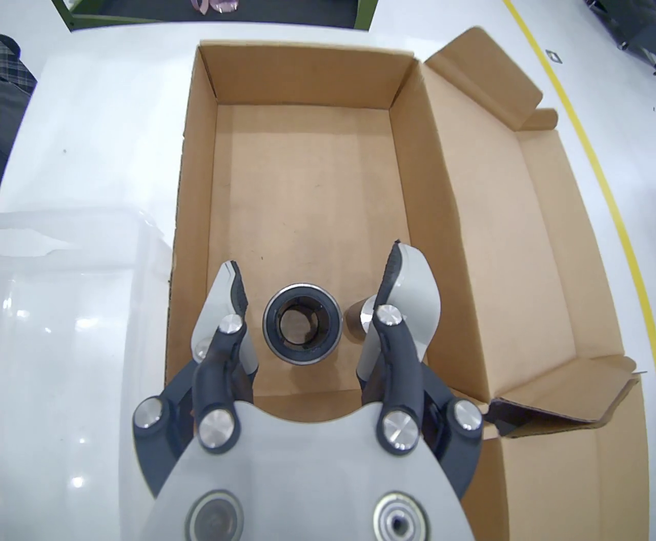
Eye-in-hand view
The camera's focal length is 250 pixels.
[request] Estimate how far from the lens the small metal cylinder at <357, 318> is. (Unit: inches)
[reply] 7.5 inches.
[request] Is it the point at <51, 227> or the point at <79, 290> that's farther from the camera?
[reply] The point at <79, 290>.
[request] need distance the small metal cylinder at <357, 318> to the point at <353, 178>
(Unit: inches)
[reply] 6.0 inches.
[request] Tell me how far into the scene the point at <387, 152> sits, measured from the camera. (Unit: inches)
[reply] 10.9 inches.
